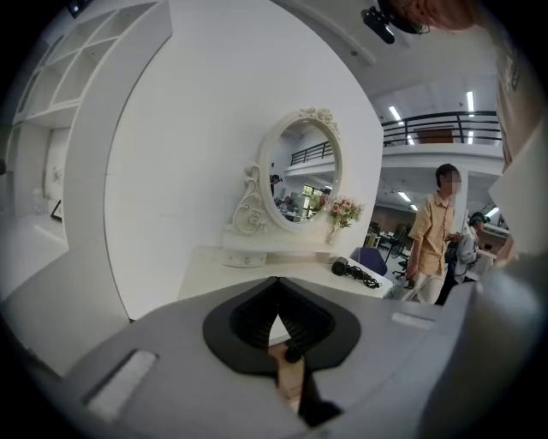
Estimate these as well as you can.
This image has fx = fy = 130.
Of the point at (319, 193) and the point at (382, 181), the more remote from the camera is the point at (382, 181).
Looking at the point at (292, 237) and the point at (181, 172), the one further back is the point at (292, 237).
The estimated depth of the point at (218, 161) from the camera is 503 mm.
